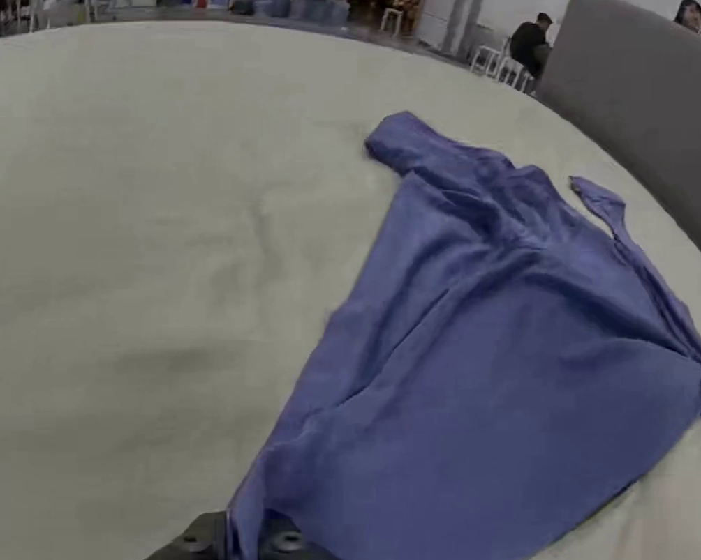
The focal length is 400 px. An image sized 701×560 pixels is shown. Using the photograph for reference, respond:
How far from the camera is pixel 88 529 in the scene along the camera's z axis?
0.12 metres

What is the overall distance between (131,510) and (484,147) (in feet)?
2.14

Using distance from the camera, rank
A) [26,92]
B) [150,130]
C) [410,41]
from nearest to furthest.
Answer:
1. [150,130]
2. [26,92]
3. [410,41]

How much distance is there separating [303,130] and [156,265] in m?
0.31

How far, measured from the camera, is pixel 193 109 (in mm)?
499

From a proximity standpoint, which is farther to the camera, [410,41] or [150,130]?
[410,41]

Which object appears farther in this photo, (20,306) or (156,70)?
(156,70)

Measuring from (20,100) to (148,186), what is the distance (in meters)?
0.51

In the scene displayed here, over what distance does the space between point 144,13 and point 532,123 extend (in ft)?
21.72

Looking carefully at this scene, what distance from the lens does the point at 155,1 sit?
4.90 meters

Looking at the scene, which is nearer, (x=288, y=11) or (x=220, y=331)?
(x=220, y=331)

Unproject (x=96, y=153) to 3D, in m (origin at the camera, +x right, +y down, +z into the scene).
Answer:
(-0.265, -0.151, 0.362)

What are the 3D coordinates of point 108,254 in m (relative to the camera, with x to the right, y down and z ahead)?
(-0.169, -0.023, 0.246)

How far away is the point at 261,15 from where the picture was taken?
5.09m

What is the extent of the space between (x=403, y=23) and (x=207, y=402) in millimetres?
8245

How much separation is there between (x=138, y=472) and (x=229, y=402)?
5.8 centimetres

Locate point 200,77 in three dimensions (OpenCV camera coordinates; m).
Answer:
(-0.244, -0.376, 0.632)

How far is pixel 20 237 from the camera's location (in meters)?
0.24

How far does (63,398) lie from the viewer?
0.16 metres

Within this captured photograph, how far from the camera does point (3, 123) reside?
424 millimetres

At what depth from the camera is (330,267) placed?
0.28 meters

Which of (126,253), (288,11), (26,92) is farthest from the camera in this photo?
(288,11)

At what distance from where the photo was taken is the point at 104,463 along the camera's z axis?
141mm
